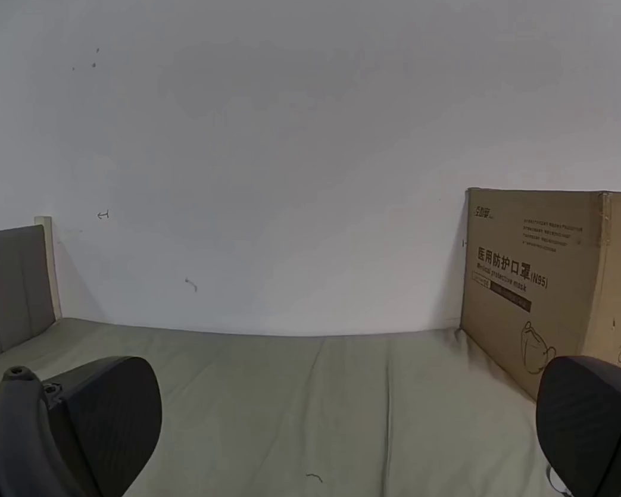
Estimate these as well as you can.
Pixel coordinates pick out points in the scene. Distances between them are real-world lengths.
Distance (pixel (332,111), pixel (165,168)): 57 cm
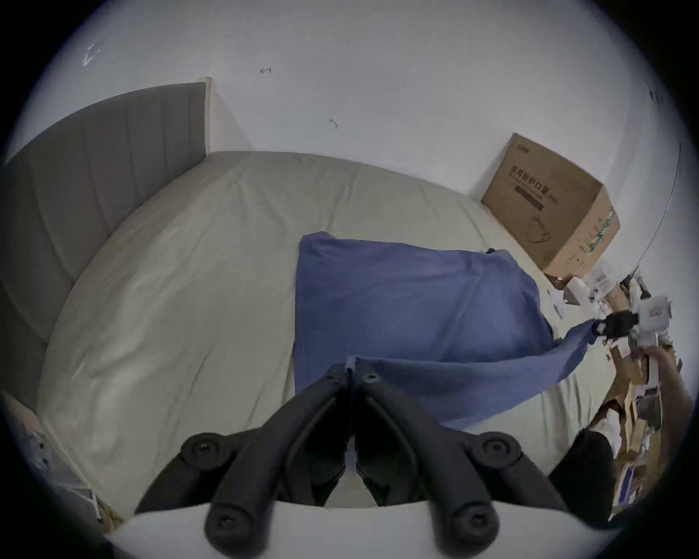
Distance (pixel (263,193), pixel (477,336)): 59 cm
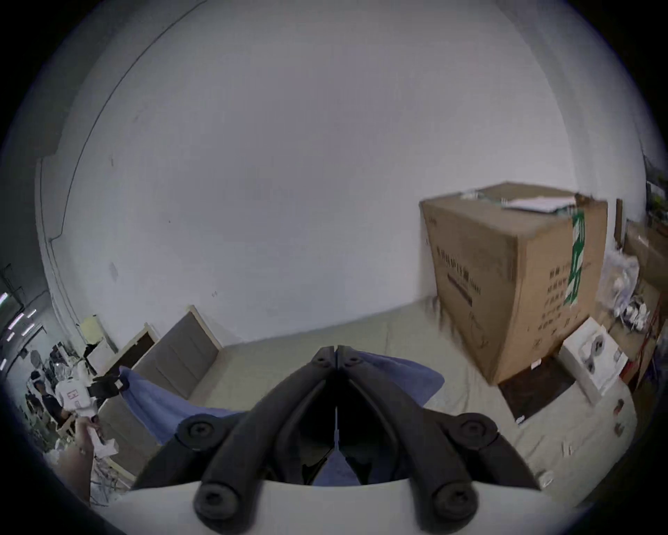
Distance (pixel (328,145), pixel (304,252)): 52 cm
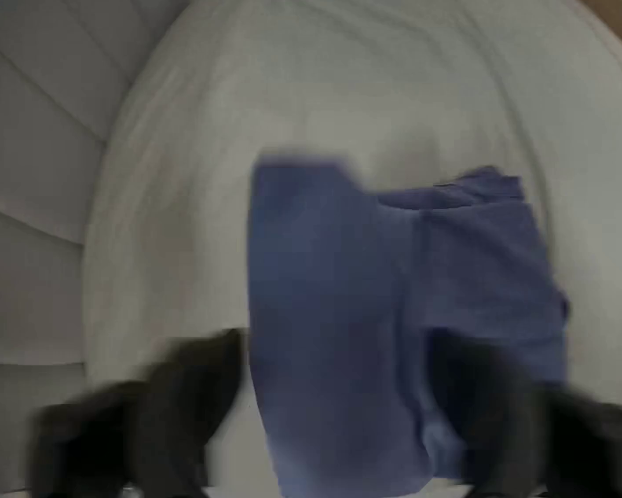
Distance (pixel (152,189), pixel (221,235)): 11 cm
